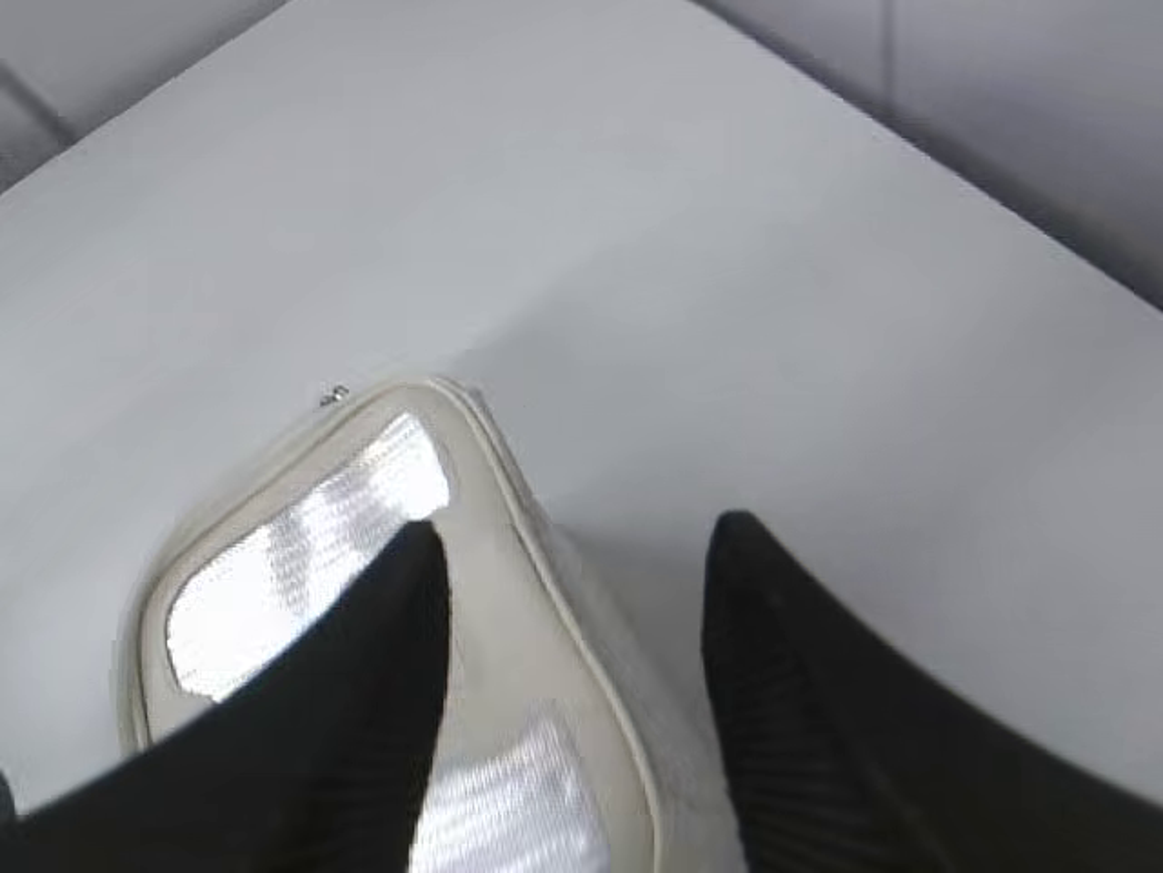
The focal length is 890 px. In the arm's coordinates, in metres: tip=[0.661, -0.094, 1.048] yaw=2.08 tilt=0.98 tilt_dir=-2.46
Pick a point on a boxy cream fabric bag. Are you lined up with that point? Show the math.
Boxy cream fabric bag: at (344, 544)
Spot straight below the gripper: (734, 801)
Error right in the picture ≈ -0.118 m
Error up in the picture ≈ 0.076 m
Picture right, in the arm's axes = (cos(yaw), sin(yaw)) = (cos(2.08), sin(2.08)) = (-0.487, 0.873)
Picture up, in the arm's axes = (-sin(yaw), cos(yaw)) = (-0.873, -0.487)
Move = error right * picture right + error up * picture up = -0.118 * (-0.487, 0.873) + 0.076 * (-0.873, -0.487) = (-0.009, -0.140) m
Goal = tip + move = (0.661, -0.094) + (-0.009, -0.140) = (0.652, -0.234) m
Length of the move = sqrt((-0.009)^2 + (-0.140)^2) = 0.140 m
Lined up (within 0.02 m)? 0.140 >= 0.02, so no
